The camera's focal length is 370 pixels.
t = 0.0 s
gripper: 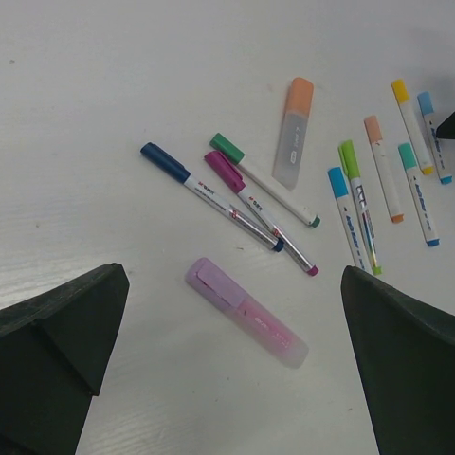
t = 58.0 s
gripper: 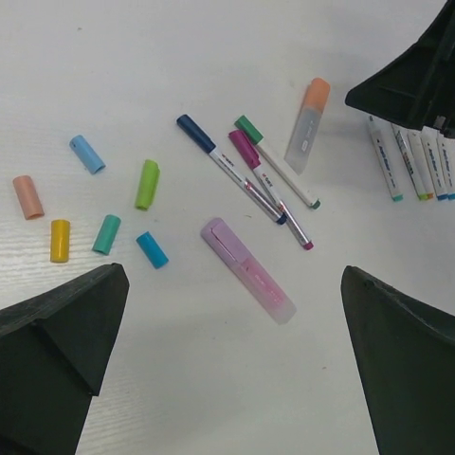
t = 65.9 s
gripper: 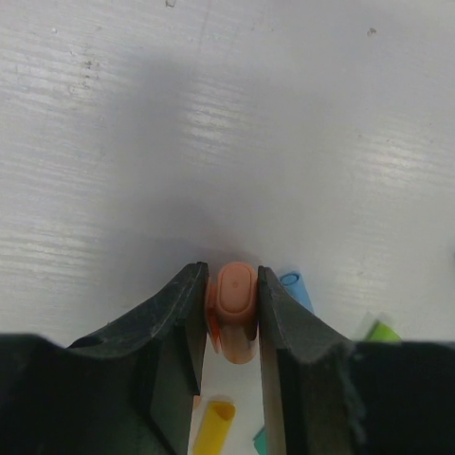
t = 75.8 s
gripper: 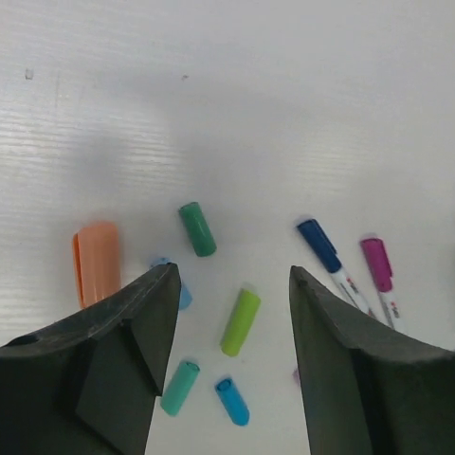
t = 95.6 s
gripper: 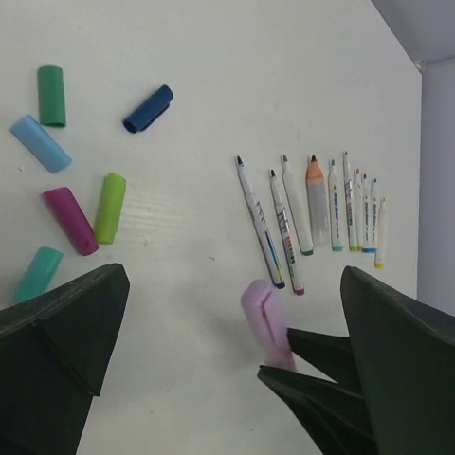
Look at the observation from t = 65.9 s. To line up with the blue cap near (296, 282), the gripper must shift right.
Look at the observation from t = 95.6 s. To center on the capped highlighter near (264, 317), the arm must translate right.
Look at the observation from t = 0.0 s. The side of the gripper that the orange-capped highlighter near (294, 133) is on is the right.
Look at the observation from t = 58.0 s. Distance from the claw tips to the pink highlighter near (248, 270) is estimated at nineteen centimetres.
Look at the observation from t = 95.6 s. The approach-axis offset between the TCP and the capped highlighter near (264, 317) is two centimetres.
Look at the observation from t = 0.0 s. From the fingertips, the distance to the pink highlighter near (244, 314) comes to fourteen centimetres.
